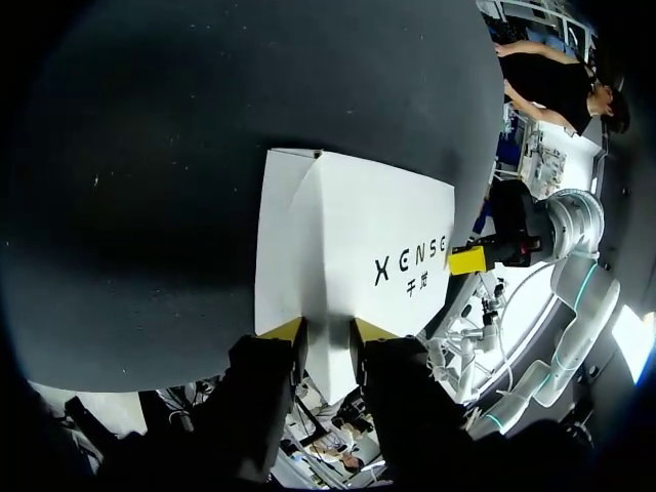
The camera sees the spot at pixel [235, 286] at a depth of 0.134 m.
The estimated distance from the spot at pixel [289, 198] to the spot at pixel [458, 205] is 0.376 m.
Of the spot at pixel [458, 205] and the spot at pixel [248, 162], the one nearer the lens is the spot at pixel [248, 162].
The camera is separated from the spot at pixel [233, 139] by 0.095 m.
